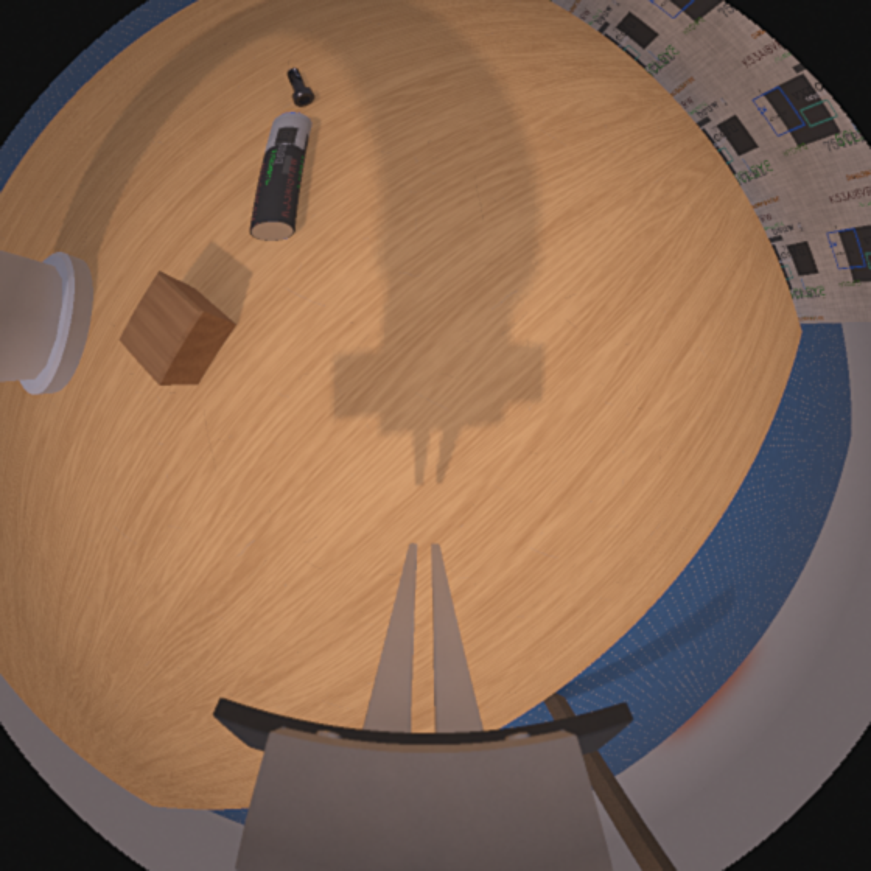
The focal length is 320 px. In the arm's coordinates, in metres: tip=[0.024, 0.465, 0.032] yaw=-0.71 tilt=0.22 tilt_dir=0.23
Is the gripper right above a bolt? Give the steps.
Bolt: pixel (302, 97)
Where the gripper would land: (417, 520)
Error right in the image ≈ -0.073 m
Error up in the image ≈ 0.232 m
Image right, in the arm's axes = (cos(yaw), sin(yaw)) = (cos(-0.71), sin(-0.71)) = (0.758, -0.652)
Image up, in the arm's axes = (-sin(yaw), cos(yaw)) = (0.652, 0.758)
Move = error right * image right + error up * image up = -0.073 * (0.758, -0.652) + 0.232 * (0.652, 0.758) = (0.096, 0.223) m
New position = tip + move = (0.024, 0.465) + (0.096, 0.223) = (0.120, 0.688) m
Length of the move = sqrt(0.096^2 + 0.223^2) = 0.243 m
Lined up (within 0.02 m)? 0.243 >= 0.02, so no
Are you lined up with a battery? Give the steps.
Battery: pixel (280, 178)
Where the gripper would land: (417, 520)
Error right in the image ≈ -0.065 m
Error up in the image ≈ 0.155 m
Image right, in the arm's axes = (cos(yaw), sin(yaw)) = (cos(-0.71), sin(-0.71)) = (0.758, -0.652)
Image up, in the arm's axes = (-sin(yaw), cos(yaw)) = (0.652, 0.758)
Move = error right * image right + error up * image up = -0.065 * (0.758, -0.652) + 0.155 * (0.652, 0.758) = (0.052, 0.160) m
New position = tip + move = (0.024, 0.465) + (0.052, 0.160) = (0.076, 0.625) m
Length of the move = sqrt(0.052^2 + 0.160^2) = 0.168 m
Lined up (within 0.02 m)? 0.168 >= 0.02, so no
